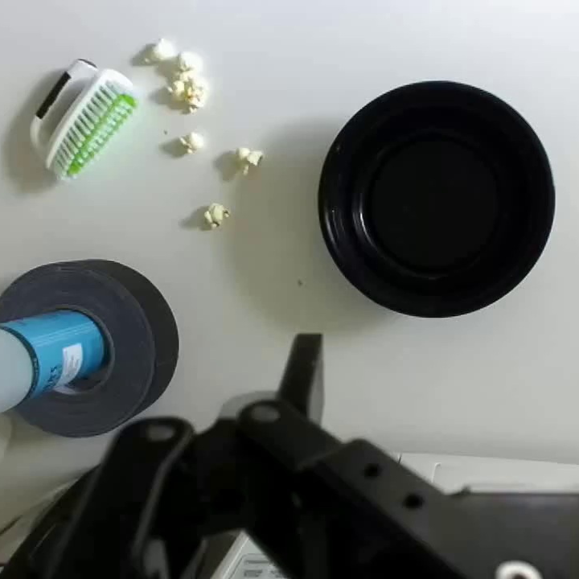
Which is the smaller object in reality, the round black bowl seen at (437, 183) or the white-green brush seen at (94, 89)? white-green brush
The round black bowl seen at (437, 183) is the goal: which vertical direction on screen gets the white-green brush seen at (94, 89) there? down
Where is the white-green brush seen at (94, 89) relative to the round black bowl seen at (437, 183) in the image, left or right? left
